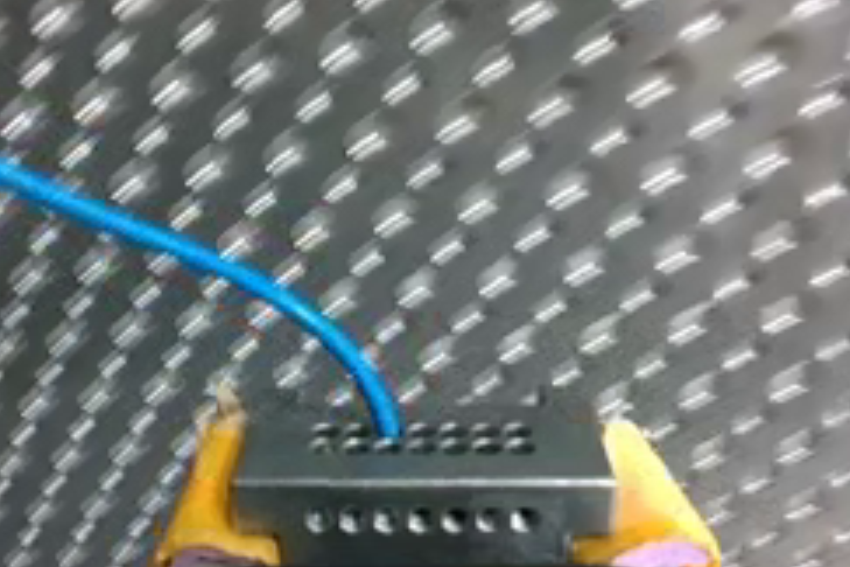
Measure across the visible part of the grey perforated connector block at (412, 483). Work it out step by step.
Real size: about 4.1 cm
Endpoints: (235, 480), (613, 488)
Size in pixels = sqrt((613 - 235)^2 + (488 - 480)^2) = 378 px
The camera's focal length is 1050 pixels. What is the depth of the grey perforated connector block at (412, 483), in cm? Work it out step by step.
Depth = focal length * real size / size in pixels = 1050 * 4.1 / 378 = 11.4 cm
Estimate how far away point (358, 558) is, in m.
0.115
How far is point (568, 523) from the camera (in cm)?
11.5
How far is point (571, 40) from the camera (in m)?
0.207
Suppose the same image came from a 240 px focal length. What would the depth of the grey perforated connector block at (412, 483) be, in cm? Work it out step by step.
Depth = focal length * real size / size in pixels = 240 * 4.1 / 378 = 2.6 cm
